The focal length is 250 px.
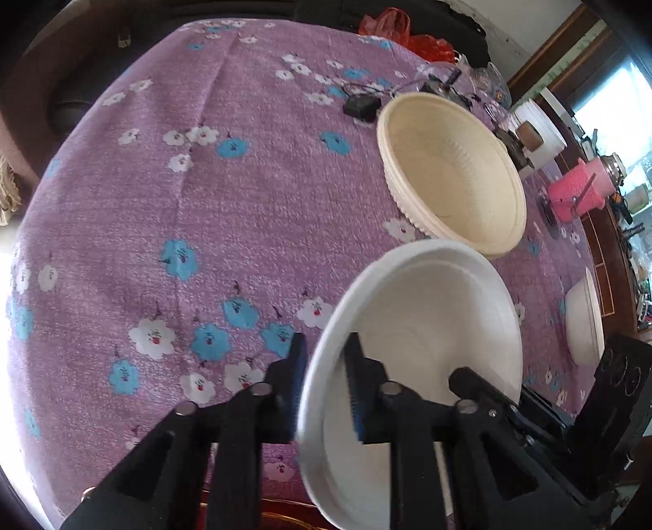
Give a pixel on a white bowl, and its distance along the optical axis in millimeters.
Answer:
(432, 326), 145 millimeters

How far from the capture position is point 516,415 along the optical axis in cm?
9.3

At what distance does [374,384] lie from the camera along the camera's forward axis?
0.279ft

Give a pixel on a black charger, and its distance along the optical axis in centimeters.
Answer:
(361,108), 19.2 centimeters

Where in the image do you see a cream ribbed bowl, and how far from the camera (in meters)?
[452,175], 0.203 meters

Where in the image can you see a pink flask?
[579, 192]

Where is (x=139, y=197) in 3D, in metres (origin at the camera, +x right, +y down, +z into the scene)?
(-0.123, -0.051, 0.127)

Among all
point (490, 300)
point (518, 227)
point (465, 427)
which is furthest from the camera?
point (518, 227)

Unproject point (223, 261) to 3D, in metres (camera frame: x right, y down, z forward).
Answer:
(-0.058, -0.007, 0.135)

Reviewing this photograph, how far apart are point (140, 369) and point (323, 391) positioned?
4.05 inches

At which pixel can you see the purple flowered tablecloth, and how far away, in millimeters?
(204, 184), 144 millimeters

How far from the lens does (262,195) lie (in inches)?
6.06

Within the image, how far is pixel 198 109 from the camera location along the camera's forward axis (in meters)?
0.160

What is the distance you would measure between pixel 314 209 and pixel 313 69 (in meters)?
0.200

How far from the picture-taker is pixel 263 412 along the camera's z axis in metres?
0.074

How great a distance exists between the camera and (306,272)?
14.7 cm

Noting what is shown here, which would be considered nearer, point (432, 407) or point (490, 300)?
point (432, 407)

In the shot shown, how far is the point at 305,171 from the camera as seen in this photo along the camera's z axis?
169mm

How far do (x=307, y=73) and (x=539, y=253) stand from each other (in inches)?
13.71

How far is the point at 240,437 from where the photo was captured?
0.056 meters

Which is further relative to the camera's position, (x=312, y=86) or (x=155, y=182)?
(x=312, y=86)

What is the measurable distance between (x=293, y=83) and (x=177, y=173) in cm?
15.4
